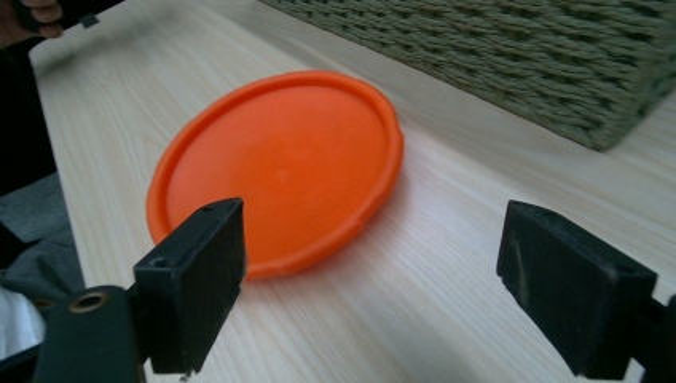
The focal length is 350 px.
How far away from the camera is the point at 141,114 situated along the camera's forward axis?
301mm

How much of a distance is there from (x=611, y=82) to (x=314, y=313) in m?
0.17

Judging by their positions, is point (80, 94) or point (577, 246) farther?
point (80, 94)

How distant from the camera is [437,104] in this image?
0.724 ft

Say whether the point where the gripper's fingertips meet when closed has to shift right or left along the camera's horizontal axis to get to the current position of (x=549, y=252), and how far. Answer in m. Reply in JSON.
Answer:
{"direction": "right", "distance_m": 0.039}

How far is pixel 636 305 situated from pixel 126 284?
8.60 inches

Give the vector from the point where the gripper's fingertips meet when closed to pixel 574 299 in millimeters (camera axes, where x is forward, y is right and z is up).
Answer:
(-42, 40, -14)

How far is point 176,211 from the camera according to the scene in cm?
19.7

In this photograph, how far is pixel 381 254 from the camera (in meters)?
0.17

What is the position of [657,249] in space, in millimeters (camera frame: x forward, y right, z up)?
(141, 132, -23)

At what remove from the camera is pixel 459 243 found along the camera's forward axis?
0.16 m

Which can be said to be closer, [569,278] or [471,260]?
[569,278]

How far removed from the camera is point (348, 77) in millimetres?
219

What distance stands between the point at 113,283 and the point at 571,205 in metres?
0.24

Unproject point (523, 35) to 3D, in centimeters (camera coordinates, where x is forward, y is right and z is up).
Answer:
(16.9, 9.2, 7.7)

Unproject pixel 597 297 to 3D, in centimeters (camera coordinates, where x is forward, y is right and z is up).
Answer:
(6.5, 4.9, -2.0)

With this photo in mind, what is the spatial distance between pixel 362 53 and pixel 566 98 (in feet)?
0.51

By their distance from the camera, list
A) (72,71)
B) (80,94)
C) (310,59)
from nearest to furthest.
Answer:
1. (310,59)
2. (80,94)
3. (72,71)

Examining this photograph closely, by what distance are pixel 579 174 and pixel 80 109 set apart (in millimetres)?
410

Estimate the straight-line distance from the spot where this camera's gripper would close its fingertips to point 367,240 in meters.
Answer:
0.07

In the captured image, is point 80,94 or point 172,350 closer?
point 172,350

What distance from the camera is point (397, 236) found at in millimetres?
172

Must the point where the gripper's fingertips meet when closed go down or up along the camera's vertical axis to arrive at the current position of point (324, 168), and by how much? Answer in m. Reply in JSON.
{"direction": "up", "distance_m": 0.022}

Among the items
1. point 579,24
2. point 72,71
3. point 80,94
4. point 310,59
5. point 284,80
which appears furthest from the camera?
point 72,71

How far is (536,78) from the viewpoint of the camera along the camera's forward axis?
17.6 cm

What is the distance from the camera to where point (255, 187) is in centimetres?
20.7

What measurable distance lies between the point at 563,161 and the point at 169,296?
188 mm
